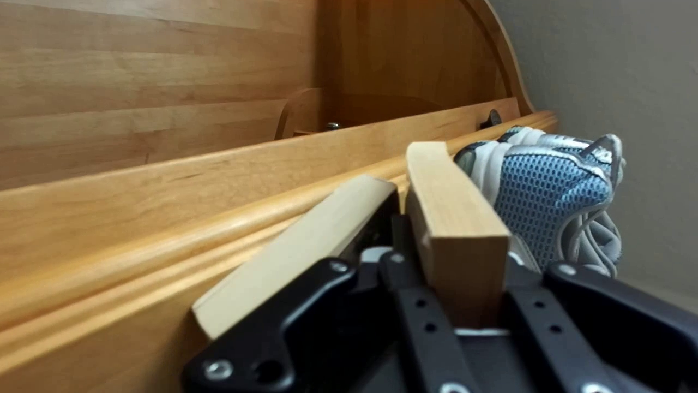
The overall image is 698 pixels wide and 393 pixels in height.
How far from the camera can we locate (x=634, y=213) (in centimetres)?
62.5

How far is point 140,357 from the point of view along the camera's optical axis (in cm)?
13.1

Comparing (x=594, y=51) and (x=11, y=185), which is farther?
(x=594, y=51)

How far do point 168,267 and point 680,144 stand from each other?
2.280 ft

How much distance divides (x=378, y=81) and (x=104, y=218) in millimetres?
619

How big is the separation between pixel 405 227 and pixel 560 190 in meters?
0.16

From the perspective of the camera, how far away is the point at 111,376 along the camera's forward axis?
12.5 cm

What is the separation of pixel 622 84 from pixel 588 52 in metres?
0.07

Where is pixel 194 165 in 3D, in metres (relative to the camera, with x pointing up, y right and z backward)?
(0.016, -0.076, -0.193)

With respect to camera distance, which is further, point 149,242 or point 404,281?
point 149,242

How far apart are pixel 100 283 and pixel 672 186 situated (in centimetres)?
72.2

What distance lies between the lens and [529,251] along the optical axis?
0.27 metres

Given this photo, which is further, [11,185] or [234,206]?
[11,185]

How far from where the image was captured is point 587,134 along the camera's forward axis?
63.7 centimetres

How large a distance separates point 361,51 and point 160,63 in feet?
1.12

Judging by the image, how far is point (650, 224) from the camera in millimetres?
616

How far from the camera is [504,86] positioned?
600 millimetres

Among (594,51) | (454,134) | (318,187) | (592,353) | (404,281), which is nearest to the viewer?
(592,353)

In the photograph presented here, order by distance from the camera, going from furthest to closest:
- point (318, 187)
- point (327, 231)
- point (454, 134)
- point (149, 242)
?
point (454, 134) > point (318, 187) > point (327, 231) > point (149, 242)

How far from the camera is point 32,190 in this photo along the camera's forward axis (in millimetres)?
144

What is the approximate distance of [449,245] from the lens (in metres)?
0.11

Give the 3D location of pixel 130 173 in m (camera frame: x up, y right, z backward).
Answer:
(0.010, -0.094, -0.170)

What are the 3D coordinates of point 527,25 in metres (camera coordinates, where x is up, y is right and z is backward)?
(0.283, 0.287, -0.655)
